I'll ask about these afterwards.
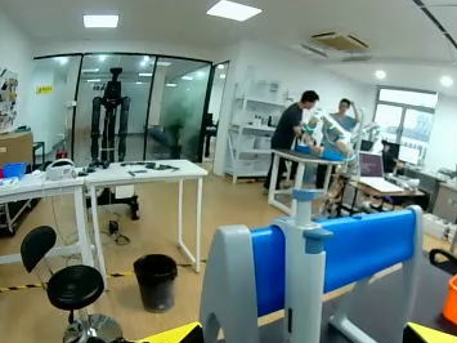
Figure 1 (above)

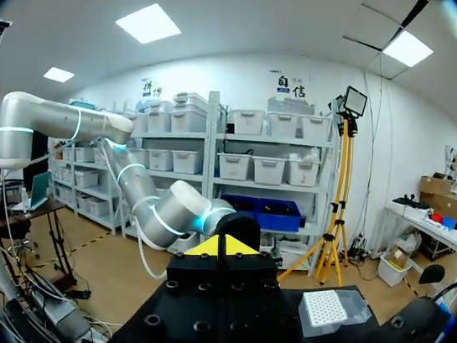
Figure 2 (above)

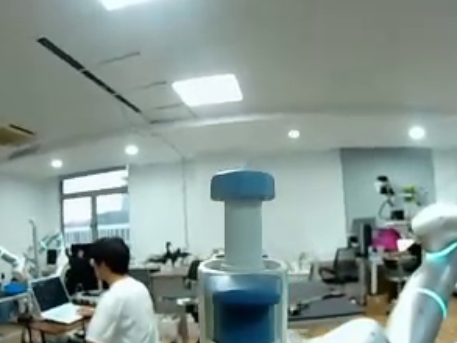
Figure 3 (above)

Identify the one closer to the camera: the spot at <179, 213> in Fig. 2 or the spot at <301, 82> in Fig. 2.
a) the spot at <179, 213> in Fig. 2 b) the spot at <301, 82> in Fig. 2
a) the spot at <179, 213> in Fig. 2
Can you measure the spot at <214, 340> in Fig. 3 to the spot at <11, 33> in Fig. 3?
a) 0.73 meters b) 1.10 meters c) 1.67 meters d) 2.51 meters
d) 2.51 meters
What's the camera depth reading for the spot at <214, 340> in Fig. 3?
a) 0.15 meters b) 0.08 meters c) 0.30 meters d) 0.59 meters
b) 0.08 meters
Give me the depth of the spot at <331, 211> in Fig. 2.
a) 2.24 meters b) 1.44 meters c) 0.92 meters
b) 1.44 meters
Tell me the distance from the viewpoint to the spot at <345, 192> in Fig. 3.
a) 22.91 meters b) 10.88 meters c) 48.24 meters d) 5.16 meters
d) 5.16 meters
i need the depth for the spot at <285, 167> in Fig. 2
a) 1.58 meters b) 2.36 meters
a) 1.58 meters
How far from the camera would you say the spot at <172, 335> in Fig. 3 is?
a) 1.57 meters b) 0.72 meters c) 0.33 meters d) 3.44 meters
d) 3.44 meters
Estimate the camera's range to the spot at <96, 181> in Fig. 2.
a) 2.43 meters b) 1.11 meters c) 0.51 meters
a) 2.43 meters
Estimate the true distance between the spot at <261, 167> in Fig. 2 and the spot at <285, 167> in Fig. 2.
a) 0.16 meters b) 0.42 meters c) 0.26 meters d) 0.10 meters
c) 0.26 meters
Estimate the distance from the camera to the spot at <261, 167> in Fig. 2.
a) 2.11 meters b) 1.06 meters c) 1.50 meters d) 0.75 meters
c) 1.50 meters
